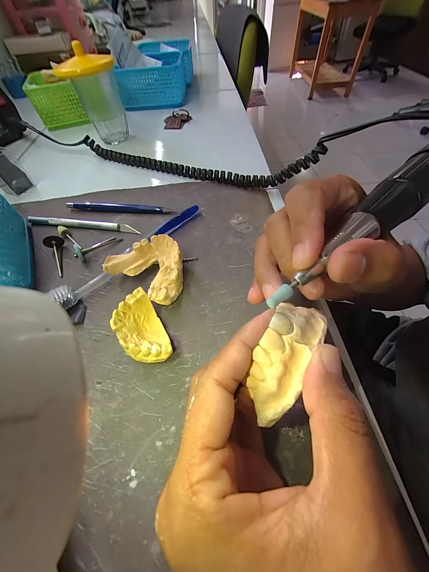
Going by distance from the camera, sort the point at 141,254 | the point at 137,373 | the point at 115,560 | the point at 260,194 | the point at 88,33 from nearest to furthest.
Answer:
the point at 115,560
the point at 137,373
the point at 141,254
the point at 260,194
the point at 88,33

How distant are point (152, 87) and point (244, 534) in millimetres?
604

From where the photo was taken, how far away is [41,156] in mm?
437

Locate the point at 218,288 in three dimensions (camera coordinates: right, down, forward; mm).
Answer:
(4, 3, 198)

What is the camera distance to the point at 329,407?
8.0 cm

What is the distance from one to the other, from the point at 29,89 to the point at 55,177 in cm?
14.3

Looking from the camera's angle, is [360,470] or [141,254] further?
[141,254]

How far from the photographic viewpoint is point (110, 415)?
14.6 cm

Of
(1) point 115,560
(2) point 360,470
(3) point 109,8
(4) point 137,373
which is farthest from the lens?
(3) point 109,8

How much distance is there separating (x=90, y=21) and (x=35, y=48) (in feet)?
1.364

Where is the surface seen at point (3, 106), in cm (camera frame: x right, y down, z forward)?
(-35.6, -30.4, 37.9)

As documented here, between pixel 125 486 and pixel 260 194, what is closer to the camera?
pixel 125 486

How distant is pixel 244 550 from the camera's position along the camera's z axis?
6.3 cm

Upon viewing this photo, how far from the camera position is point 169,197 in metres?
0.284

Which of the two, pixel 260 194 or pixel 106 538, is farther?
pixel 260 194

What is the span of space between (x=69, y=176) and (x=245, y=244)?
18.41 inches

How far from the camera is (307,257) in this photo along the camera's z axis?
0.105 meters

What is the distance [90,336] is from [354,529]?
0.600ft

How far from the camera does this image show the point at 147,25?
1280 mm

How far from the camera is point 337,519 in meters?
0.063

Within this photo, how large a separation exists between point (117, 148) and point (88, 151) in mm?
48

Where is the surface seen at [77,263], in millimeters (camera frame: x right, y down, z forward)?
(-139, -22, 227)

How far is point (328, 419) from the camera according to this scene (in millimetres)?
78
